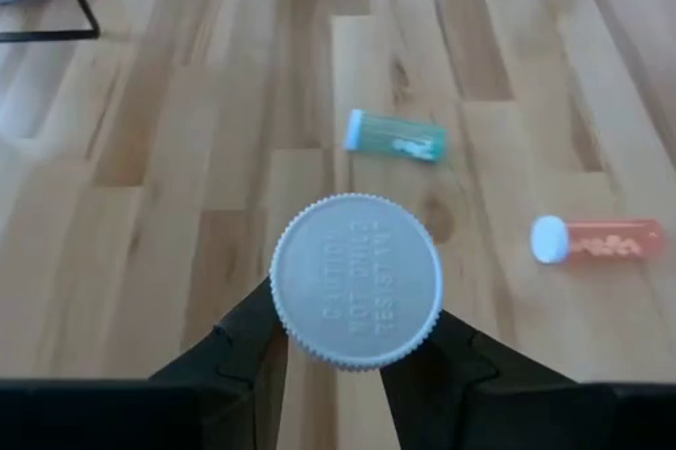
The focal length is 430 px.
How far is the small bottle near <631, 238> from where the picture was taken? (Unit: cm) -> approx. 24.4 cm
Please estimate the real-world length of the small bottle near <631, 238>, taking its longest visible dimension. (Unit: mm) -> approx. 73 mm
